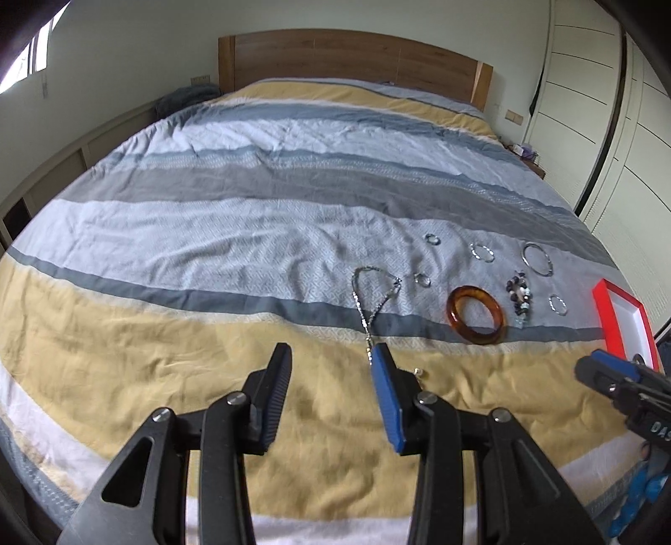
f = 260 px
Camera distance of the surface at x=193, y=302 (m)? Approximately 0.234 m.
When you look at this picture and think about how far things are from the camera, which would you say is nearer, the surface at x=452, y=261 or the surface at x=404, y=107? The surface at x=452, y=261 sits closer.
Under 0.1 m from the camera, the surface at x=261, y=430? Yes.
The surface at x=427, y=194 or the surface at x=261, y=199, farther from camera? The surface at x=427, y=194 lies farther out.
How far does the camera sit from the surface at x=501, y=134 (m)? Estimated at 1.433 m.
Taking depth into account, what's the distance between the surface at x=261, y=199 and the surface at x=501, y=134 (m)? About 2.054 m apart.
